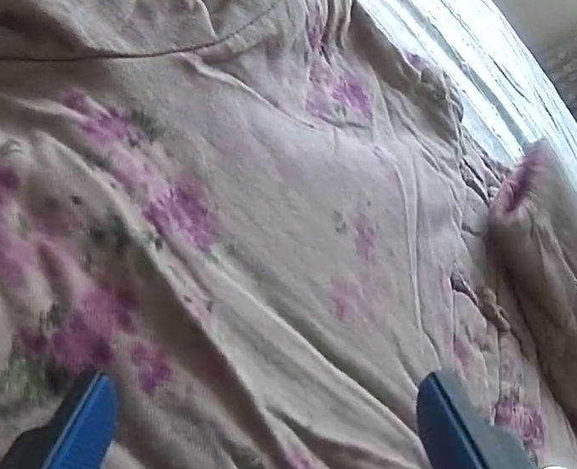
[request] Is the spot at pixel (199, 320) or the spot at pixel (9, 400) the nearer one?
[reply] spot at pixel (9, 400)
[request] Camera distance of the spot at pixel (487, 261)? Report lengths in millimetres. Roughly is fine. Just the number.
[reply] 371
[request] distance from camera to the spot at pixel (354, 215)? Report lengths in millimetres. Roughly is fine. Just the number.
[reply] 247
